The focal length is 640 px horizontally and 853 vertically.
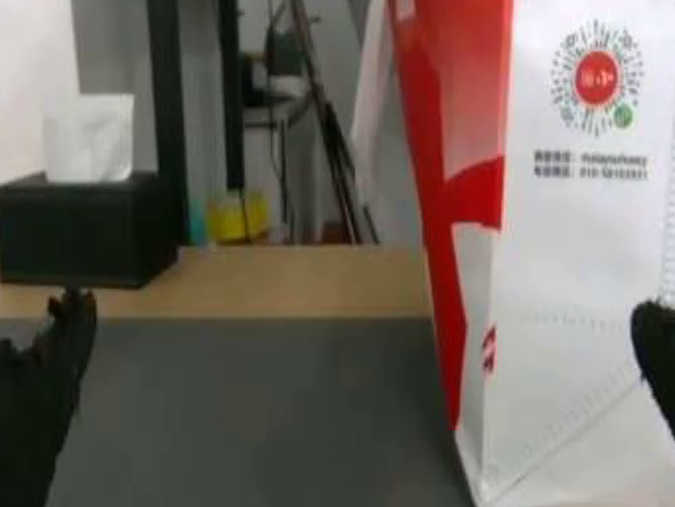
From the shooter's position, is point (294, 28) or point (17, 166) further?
point (294, 28)

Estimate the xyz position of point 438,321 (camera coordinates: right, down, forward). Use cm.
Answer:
(6.6, 3.5, 42.9)

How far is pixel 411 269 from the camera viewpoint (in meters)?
0.83

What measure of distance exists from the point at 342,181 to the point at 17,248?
2.29 metres

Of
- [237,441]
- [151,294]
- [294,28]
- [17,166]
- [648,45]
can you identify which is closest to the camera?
[648,45]

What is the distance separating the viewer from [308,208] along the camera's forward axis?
9.583 ft

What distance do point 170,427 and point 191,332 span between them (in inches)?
6.53

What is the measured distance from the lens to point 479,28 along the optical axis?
0.37 metres

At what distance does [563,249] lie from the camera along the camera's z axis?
1.190ft

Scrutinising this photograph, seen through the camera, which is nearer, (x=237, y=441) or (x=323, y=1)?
(x=237, y=441)

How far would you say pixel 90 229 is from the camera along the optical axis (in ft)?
2.53

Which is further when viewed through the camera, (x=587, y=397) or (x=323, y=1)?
(x=323, y=1)

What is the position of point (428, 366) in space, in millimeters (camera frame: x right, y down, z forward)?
(80, 78, 582)

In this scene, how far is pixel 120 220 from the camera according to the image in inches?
30.11

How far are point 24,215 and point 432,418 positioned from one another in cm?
55.5

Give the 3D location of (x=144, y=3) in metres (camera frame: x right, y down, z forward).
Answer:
(-0.346, -0.331, 1.145)

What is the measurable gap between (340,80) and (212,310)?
2.58 metres

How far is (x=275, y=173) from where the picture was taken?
2136 mm

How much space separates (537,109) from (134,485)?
0.32 meters

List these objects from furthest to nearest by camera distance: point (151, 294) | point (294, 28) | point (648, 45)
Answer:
point (294, 28)
point (151, 294)
point (648, 45)

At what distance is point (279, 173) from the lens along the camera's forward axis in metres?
2.17

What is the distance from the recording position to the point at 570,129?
357 mm

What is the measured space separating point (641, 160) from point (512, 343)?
0.328 feet
